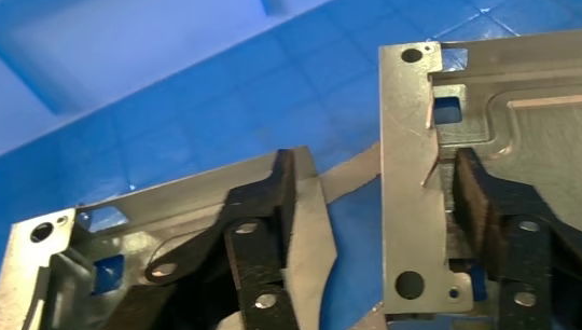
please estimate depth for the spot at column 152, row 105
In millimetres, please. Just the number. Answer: 248
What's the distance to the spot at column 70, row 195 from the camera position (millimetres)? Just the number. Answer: 227
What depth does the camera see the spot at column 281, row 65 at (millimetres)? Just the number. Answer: 238
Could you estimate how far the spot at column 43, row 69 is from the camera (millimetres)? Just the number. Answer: 236
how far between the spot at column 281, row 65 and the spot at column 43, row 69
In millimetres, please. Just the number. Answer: 113
